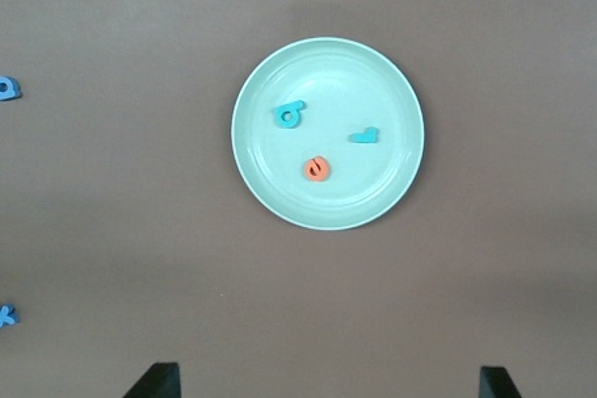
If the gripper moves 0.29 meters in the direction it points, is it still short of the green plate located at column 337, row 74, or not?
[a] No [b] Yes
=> [b] Yes
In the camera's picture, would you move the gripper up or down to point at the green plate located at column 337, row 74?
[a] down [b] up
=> [b] up
